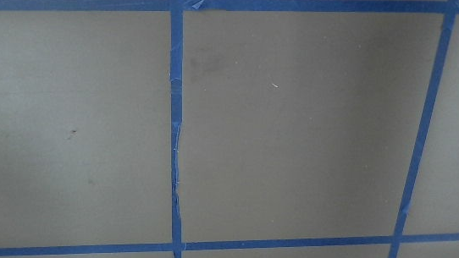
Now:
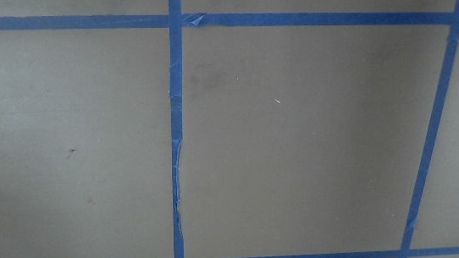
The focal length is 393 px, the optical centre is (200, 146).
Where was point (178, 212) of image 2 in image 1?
[176, 195]
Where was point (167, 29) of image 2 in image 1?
[168, 12]
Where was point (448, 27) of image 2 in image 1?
[442, 15]
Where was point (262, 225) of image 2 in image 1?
[259, 209]
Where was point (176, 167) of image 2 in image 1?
[175, 149]
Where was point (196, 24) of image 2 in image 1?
[196, 8]
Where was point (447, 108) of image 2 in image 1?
[440, 96]
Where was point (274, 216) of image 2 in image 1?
[271, 200]
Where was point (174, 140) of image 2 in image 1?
[173, 123]
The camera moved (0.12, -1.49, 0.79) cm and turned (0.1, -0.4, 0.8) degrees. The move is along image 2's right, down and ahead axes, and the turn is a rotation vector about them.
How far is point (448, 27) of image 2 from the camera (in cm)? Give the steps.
Same point in image 1: (442, 15)
Lens distortion: small
With the camera's turn undone = (442, 15) rotated by (-0.1, 0.4, -0.8) degrees = (444, 12)
Shift in y = 12 - 27 = -15 px
Pixels from centre = 12 - 146 = -134 px
Depth = (focal length * move down - pixels from centre * move ahead) / shift = (393 * (-1.49) - (-134) * 0.79) / (-15) = (-585.57 - (-105.86)) / (-15) = -479.71 / (-15) = 32.0 cm
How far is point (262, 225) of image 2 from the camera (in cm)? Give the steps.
Same point in image 1: (259, 209)
Lens distortion: small
With the camera's turn undone = (259, 209) rotated by (-0.1, 0.4, -0.8) degrees = (263, 209)
Shift in y = 209 - 225 = -16 px
Pixels from centre = 209 - 146 = 63 px
Depth = (focal length * move down - pixels from centre * move ahead) / shift = (393 * (-1.49) - 63 * 0.79) / (-16) = (-585.57 - 49.77) / (-16) = -635.34 / (-16) = 39.7 cm
